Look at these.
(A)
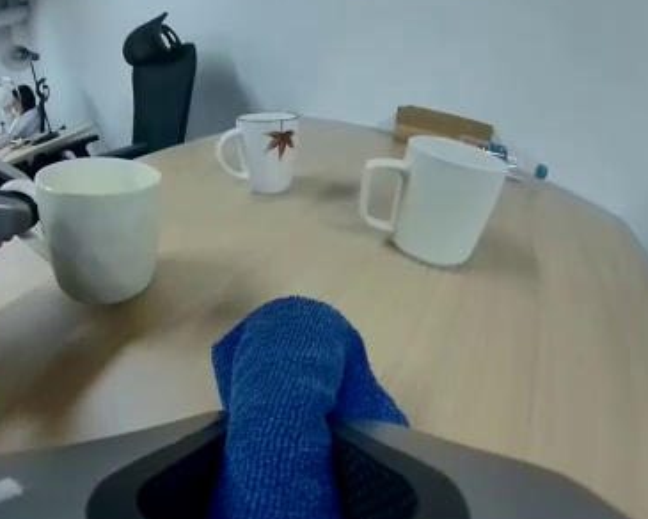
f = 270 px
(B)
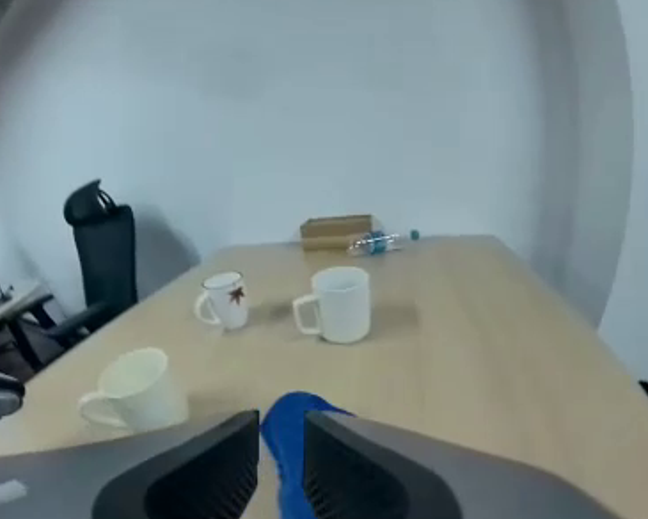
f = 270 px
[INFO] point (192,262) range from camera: 111.8 cm
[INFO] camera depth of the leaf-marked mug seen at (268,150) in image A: 29.7 cm
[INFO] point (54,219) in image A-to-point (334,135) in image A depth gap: 51.9 cm
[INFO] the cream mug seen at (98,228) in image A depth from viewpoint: 13.0 cm
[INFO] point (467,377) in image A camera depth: 15.2 cm
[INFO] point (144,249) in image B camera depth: 114.7 cm
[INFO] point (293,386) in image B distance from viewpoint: 31.9 cm
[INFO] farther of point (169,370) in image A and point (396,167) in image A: point (396,167) in image A
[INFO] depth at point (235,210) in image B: 99.8 cm
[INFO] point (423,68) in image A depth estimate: 62.2 cm
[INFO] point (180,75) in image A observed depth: 72.8 cm
